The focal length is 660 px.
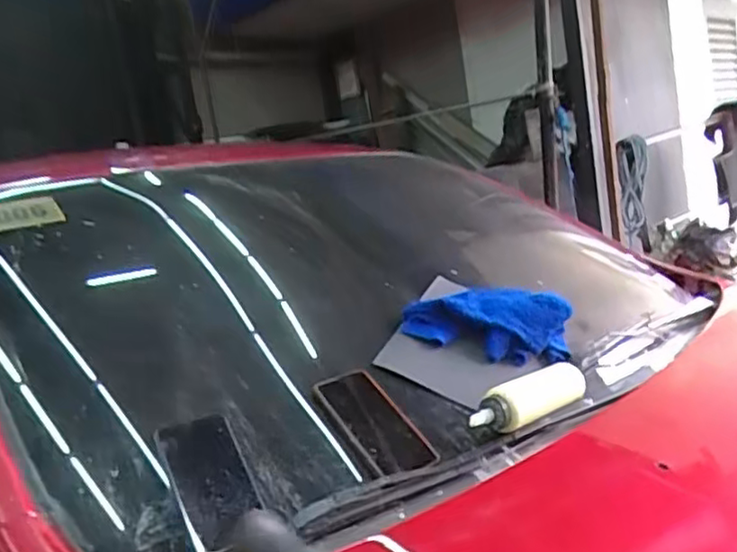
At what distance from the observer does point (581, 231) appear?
255.6 centimetres

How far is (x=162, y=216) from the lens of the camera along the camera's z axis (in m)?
2.072

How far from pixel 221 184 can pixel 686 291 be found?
106.7cm

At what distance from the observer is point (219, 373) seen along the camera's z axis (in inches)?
33.38

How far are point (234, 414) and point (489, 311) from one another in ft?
1.330

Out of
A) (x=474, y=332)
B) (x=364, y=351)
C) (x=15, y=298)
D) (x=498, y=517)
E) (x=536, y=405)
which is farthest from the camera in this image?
(x=15, y=298)

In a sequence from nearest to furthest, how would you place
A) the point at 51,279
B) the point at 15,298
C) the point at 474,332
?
the point at 474,332, the point at 51,279, the point at 15,298

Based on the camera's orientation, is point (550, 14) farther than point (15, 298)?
Yes

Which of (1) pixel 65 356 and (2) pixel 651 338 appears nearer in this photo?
(2) pixel 651 338

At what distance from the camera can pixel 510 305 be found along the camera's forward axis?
99.0 centimetres

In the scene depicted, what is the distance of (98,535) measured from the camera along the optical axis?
651 mm

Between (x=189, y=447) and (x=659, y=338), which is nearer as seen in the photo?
(x=189, y=447)

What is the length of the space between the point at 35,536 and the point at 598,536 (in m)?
0.515

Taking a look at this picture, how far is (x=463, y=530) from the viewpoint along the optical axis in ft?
1.997

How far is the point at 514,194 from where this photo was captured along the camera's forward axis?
2573 millimetres

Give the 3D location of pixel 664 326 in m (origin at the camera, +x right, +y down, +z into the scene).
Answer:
(0.544, 0.094, 1.187)

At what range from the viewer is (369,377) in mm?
848

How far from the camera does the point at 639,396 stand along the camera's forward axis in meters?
1.738

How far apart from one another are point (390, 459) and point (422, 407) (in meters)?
0.096

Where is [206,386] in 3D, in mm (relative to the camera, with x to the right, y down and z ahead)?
(-197, 134, 822)

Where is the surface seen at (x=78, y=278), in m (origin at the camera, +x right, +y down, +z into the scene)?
(-0.456, 0.004, 1.077)

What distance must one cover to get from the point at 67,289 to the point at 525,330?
2.386 ft
